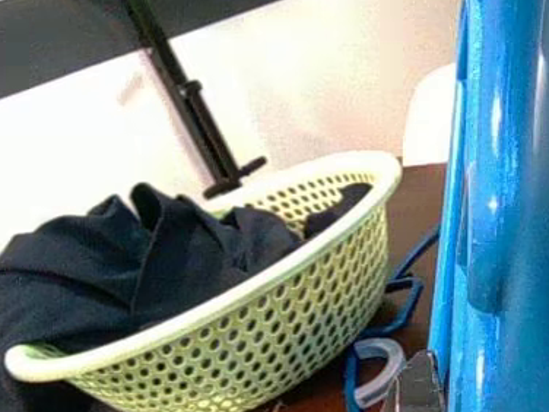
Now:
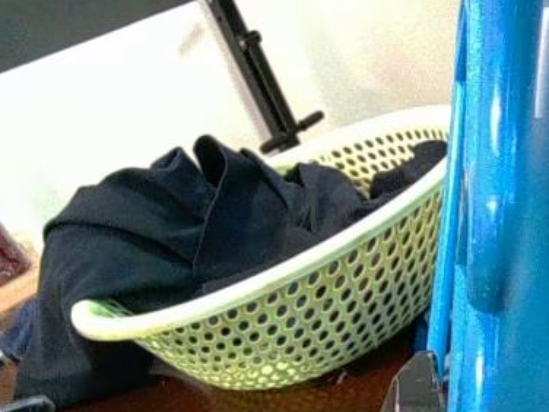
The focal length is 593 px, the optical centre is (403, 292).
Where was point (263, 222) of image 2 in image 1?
[200, 264]
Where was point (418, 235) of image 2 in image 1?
[344, 270]
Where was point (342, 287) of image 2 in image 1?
[272, 319]
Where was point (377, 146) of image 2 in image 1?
[309, 190]
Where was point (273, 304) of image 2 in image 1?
[207, 338]
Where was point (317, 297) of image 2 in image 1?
[248, 329]
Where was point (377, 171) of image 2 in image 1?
[310, 213]
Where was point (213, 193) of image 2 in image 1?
[150, 238]
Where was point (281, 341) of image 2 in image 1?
[215, 374]
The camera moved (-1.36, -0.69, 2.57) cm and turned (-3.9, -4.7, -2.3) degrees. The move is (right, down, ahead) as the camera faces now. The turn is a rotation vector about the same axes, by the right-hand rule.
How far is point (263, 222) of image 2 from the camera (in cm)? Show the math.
Same point in image 1: (200, 264)
Lens distortion: small
Corrected for the turn = (200, 264) rotated by (3.9, 4.7, 2.3) degrees = (254, 217)
Parallax in x = 254 - 263 = -9 px, too small to triangulate
Estimated depth ≈ 48.4 cm
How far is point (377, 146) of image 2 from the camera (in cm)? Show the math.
Same point in image 1: (309, 190)
Lens distortion: small
Corrected for the turn = (309, 190) rotated by (3.9, 4.7, 2.3) degrees = (362, 146)
Parallax in x = 362 - 377 = -15 px
Pixels from centre = 362 - 403 = -41 px
Depth = (focal length · move right - pixels from centre · move ahead) / parallax = (593 · (-1.36) - (-41) · 2.57) / (-15) = (-806.48 - (-105.37)) / (-15) = -701.11 / (-15) = 46.7 cm
